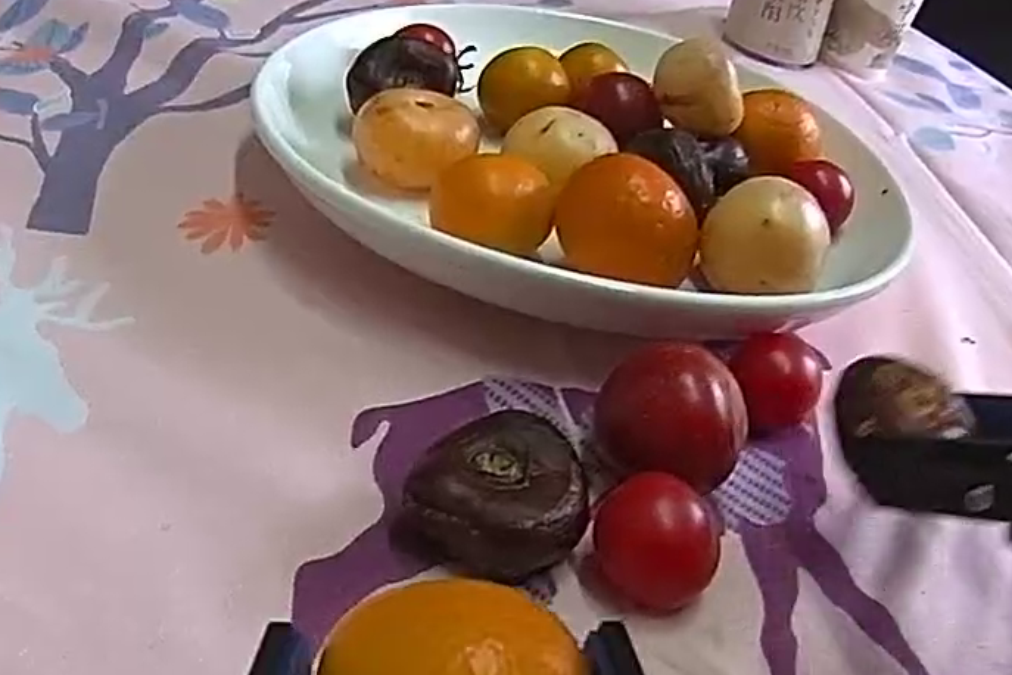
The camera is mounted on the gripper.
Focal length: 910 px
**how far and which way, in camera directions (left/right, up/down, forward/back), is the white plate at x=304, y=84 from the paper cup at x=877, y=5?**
left 33.7 centimetres / down 13.8 centimetres / back 15.4 centimetres

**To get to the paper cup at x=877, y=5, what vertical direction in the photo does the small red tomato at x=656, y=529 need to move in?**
up

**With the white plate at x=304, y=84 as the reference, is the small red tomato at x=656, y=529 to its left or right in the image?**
right

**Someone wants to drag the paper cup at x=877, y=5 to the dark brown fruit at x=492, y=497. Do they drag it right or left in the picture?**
left

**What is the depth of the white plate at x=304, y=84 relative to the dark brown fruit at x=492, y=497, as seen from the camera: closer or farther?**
farther

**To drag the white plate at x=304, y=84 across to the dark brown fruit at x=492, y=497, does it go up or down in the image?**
down

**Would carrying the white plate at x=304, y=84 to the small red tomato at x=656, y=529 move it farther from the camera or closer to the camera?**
closer

